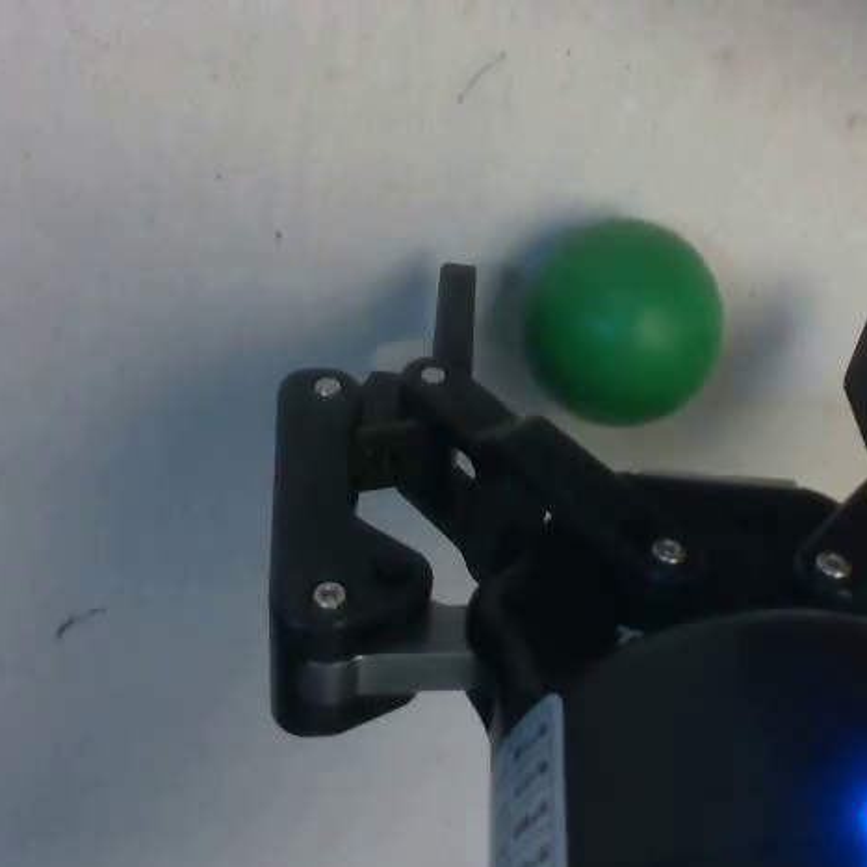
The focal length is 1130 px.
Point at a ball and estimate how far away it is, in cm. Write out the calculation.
Pixel: (622, 322)
Opposite edges: (622, 218), (622, 424)
Size in pixels = 424 - 218 = 206 px
Actual size ~ 4.3 cm
Depth = focal length * actual size / size in pixels = 1130 * 4.3 / 206 = 23.6 cm
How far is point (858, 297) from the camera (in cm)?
27.1
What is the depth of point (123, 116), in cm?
22.4
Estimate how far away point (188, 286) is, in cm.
24.7
